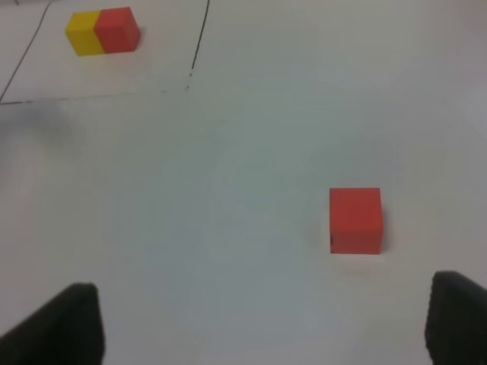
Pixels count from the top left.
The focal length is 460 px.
### How far forward must the end effector still travel before its fingertips draw level with the red block at pixel (355, 208) in mm?
221 millimetres.

### lateral offset of the red block at pixel (355, 208) from the gripper fingers in mm?
Right 90 millimetres.

